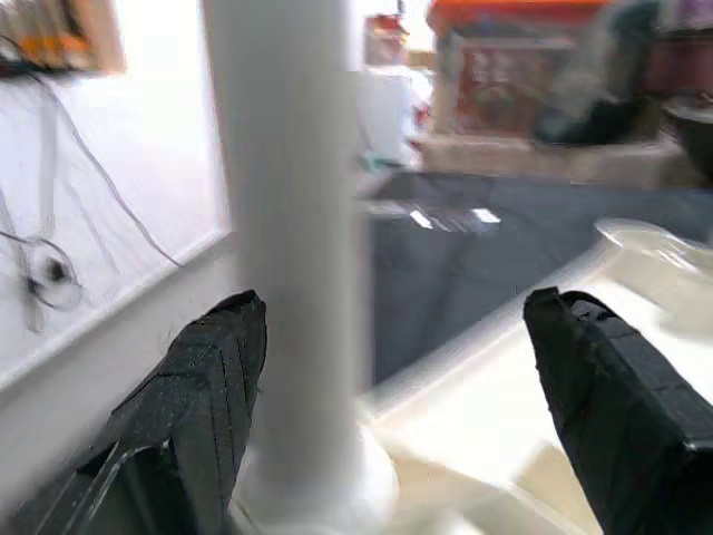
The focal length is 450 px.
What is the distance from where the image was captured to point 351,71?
0.096 m

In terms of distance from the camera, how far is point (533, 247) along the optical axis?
39.5 cm

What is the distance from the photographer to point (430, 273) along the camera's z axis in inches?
13.84

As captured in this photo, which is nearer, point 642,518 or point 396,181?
point 642,518

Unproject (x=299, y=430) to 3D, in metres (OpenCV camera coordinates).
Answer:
(-0.014, 0.045, 0.120)

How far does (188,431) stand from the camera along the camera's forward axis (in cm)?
6.1

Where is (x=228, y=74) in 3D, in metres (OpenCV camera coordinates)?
(-0.024, -0.038, 0.089)

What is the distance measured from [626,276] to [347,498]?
26.7 cm

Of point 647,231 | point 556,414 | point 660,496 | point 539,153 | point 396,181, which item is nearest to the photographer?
point 660,496

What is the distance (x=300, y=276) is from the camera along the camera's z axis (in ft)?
0.345

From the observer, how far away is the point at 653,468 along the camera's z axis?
6.2cm

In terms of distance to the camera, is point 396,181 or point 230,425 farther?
point 396,181

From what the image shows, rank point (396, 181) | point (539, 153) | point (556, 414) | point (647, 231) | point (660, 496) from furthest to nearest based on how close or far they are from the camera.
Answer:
point (539, 153) → point (396, 181) → point (647, 231) → point (556, 414) → point (660, 496)

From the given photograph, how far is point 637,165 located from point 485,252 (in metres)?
0.693

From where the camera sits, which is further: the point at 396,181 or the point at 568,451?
the point at 396,181

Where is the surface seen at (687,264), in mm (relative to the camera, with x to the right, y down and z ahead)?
(231, 0, 300)

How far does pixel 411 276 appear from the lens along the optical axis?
34.8 centimetres

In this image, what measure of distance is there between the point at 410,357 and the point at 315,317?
148 mm

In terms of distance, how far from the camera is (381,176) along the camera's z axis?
0.646 meters

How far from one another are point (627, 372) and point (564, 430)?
23mm

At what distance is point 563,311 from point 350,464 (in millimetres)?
80

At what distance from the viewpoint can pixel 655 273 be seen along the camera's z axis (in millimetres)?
303

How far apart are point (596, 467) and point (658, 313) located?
253mm
